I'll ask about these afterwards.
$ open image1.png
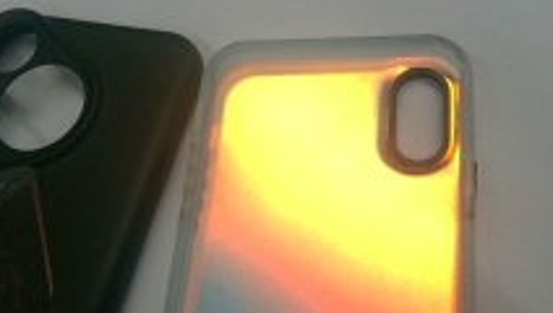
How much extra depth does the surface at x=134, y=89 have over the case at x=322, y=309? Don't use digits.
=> One inch.
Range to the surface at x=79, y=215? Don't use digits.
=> Six inches.
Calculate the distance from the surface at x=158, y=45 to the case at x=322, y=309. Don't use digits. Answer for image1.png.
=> Four inches.
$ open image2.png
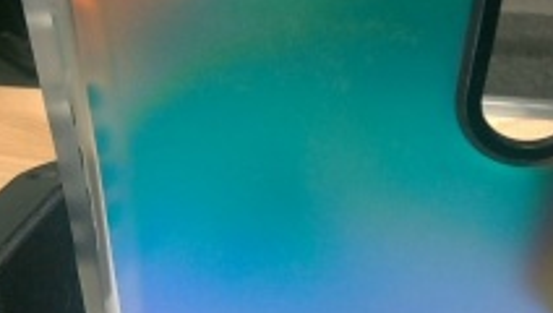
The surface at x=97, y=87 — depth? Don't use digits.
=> Three inches.
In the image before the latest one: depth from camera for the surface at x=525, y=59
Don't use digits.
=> Six inches.
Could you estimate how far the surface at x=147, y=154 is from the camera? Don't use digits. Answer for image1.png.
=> Six inches.
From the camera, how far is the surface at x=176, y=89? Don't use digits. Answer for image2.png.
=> Three inches.
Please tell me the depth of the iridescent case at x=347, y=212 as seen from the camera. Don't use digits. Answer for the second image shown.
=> Three inches.
